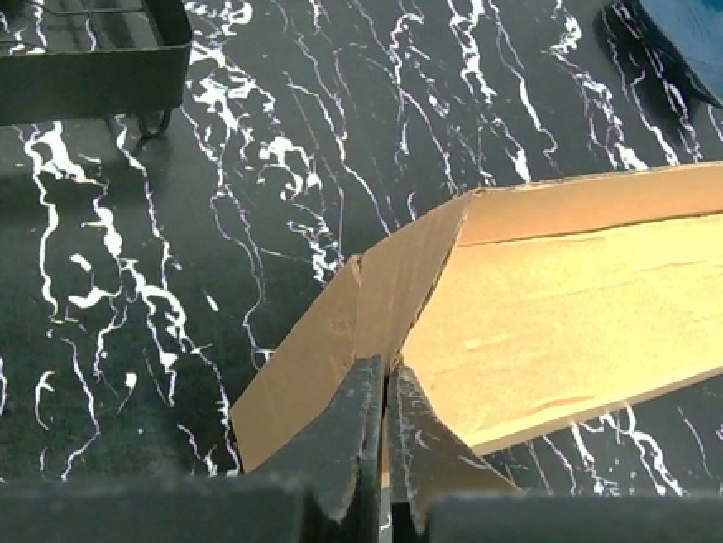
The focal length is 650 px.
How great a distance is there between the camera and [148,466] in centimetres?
31.1

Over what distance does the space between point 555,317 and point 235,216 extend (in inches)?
9.18

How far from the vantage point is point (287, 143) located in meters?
0.42

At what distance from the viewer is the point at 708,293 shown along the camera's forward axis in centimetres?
23.4

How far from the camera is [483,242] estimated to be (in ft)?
0.67

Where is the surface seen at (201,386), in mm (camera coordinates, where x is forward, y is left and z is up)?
(336, 83, -60)

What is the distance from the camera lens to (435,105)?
48.6cm

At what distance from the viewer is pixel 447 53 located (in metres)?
0.52

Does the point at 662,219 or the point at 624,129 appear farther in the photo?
the point at 624,129

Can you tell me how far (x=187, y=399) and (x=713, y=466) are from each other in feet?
1.20

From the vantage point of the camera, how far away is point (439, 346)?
18.1 cm

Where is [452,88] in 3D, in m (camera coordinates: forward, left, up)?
(0.501, -0.071, 0.141)

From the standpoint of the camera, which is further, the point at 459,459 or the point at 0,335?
the point at 0,335

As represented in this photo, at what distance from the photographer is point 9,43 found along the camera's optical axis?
379 mm

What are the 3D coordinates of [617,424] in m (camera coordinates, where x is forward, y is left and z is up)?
(0.426, -0.175, -0.104)

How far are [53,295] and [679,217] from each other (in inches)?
11.49

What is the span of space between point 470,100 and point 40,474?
38.5cm

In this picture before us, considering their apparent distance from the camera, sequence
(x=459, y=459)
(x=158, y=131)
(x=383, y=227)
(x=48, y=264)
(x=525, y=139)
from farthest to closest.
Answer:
(x=525, y=139)
(x=383, y=227)
(x=158, y=131)
(x=48, y=264)
(x=459, y=459)

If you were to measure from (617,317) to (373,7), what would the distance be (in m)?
0.38

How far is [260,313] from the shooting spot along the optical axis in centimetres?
36.5

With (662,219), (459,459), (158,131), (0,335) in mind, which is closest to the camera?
(459,459)

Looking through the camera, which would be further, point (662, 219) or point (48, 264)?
point (48, 264)

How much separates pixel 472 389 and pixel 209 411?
0.627ft
